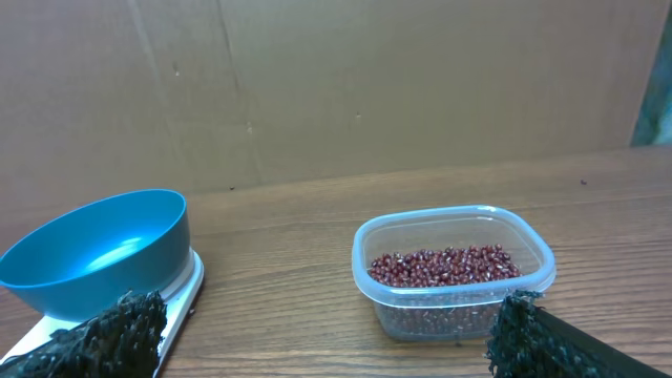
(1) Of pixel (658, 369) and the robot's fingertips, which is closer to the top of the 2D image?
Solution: the robot's fingertips
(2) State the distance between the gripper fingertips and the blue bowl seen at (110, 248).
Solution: 0.415 m
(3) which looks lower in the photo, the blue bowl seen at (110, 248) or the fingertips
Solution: the fingertips
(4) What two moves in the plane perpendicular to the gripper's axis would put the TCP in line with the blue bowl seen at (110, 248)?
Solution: left by 0.271 m / down by 0.166 m
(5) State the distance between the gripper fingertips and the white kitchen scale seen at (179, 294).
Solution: 0.320 m
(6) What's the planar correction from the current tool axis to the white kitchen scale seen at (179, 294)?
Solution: left by 0.164 m / down by 0.181 m
